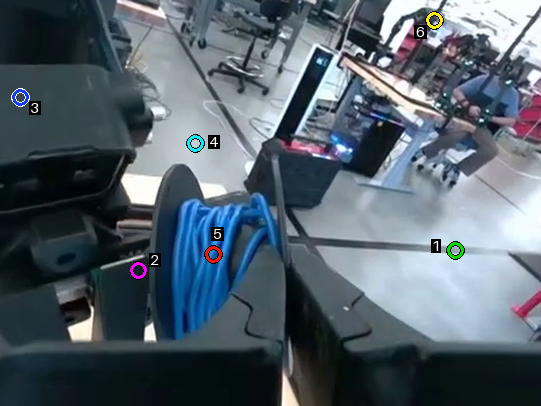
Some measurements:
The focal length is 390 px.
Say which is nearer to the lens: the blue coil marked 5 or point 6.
the blue coil marked 5
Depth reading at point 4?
2.72 m
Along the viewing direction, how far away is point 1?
3.05 m
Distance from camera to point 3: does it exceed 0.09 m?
yes
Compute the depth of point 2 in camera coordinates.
0.16 m
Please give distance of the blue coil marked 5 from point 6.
3.99 m
